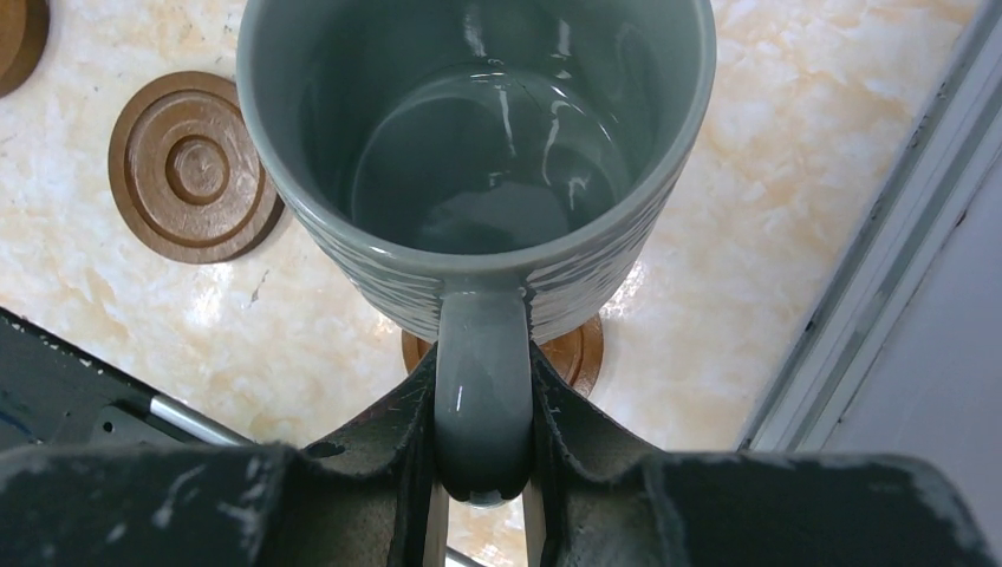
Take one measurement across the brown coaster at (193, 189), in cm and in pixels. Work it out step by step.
Physical size ≈ 11.0 cm
Edge pixels: (150, 83), (222, 260)
Size in the image = √((222 − 150)² + (260 − 83)²) = 191 px
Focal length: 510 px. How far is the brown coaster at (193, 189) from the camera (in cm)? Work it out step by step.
Distance from the camera = focal length × physical size ÷ size in the image = 510 × 11.0 ÷ 191 = 29.4 cm
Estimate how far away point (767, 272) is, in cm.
26.5
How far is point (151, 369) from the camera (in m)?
0.319
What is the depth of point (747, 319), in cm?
26.9
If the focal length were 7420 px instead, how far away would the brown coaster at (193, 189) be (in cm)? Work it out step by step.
Distance from the camera = focal length × physical size ÷ size in the image = 7420 × 11.0 ÷ 191 = 427.3 cm
